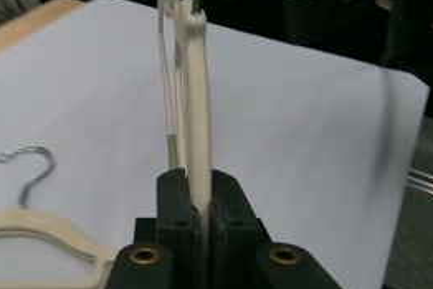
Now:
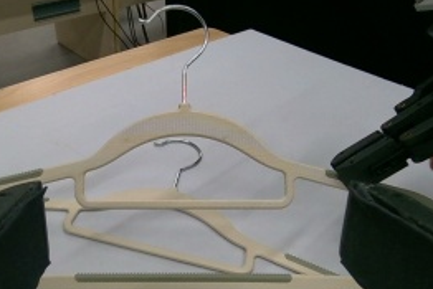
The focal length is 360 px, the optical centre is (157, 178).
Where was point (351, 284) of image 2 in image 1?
hidden
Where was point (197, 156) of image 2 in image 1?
[47, 164]
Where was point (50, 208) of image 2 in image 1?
out of view
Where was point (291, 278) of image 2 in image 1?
hidden
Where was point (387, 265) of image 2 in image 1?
on the gripper
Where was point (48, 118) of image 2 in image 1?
out of view
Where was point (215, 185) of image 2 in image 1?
[66, 194]
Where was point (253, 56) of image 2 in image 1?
[106, 28]
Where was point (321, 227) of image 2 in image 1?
hidden
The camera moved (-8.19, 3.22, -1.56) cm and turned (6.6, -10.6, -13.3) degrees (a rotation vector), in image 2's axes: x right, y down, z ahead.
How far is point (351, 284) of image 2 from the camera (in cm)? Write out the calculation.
Same point in image 1: hidden, so can't triangulate
Depth by eye ≈ 25.1 cm
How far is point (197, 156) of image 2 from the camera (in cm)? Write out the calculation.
Same point in image 1: (47, 164)
Lens distortion: small
With the camera's turn undone = (47, 164) rotated by (-6.6, 10.6, 13.3) degrees = (117, 189)
Shift in x = 117 - 197 = -80 px
Pixels from centre = 117 - 157 = -40 px
Depth = (focal length · move right - pixels from centre · move ahead) / shift = (360 · (-8.19) - (-40) · (-1.56)) / (-80) = (-2948.4 - 62.4) / (-80) = -3010.8 / (-80) = 37.6 cm
